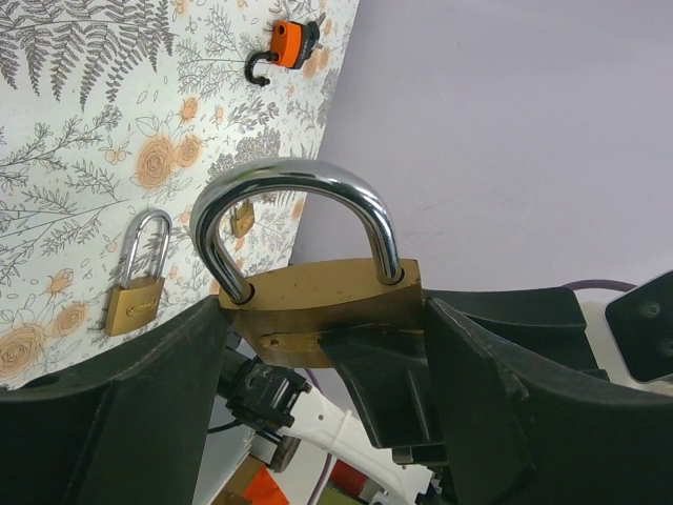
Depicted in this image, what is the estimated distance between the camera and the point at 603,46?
0.537m

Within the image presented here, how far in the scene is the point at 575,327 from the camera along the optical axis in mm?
180

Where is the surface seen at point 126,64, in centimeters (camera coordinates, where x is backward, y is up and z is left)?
(-27.9, 13.1, 13.8)

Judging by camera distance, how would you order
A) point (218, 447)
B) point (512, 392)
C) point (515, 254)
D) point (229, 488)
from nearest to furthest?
1. point (512, 392)
2. point (515, 254)
3. point (218, 447)
4. point (229, 488)

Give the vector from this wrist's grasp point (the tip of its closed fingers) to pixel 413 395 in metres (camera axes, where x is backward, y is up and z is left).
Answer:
(-0.009, -0.035, -0.034)

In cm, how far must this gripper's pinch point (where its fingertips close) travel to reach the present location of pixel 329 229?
60.5

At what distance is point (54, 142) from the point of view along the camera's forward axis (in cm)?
25.3

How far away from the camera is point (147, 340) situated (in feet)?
0.328

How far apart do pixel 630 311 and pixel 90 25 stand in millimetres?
335

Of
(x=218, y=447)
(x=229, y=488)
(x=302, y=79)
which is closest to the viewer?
(x=302, y=79)

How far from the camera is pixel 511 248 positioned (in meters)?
0.649

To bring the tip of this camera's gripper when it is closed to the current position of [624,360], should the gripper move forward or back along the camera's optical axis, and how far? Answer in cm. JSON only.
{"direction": "forward", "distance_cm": 4.2}

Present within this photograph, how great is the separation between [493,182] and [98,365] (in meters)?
0.639

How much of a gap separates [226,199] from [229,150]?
0.358 metres

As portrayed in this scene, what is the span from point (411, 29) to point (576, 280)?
0.453 metres

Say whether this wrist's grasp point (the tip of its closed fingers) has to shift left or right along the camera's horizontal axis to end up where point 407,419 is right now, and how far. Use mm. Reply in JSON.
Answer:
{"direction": "right", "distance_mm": 34}

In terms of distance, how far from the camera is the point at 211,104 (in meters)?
0.379

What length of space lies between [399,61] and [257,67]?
11.52 inches

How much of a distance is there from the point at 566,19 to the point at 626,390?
25.13 inches

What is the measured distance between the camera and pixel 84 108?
26.3 centimetres

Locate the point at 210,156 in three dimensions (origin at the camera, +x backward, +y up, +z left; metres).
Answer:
(-0.409, 0.099, 0.117)

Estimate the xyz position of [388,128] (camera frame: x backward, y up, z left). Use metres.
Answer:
(-0.662, 0.204, -0.097)

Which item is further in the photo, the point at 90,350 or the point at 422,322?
the point at 90,350

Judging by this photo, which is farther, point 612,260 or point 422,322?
point 612,260

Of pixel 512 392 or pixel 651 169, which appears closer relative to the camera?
pixel 512 392

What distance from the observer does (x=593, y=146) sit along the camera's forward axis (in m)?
0.572

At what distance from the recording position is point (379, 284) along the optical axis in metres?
0.130
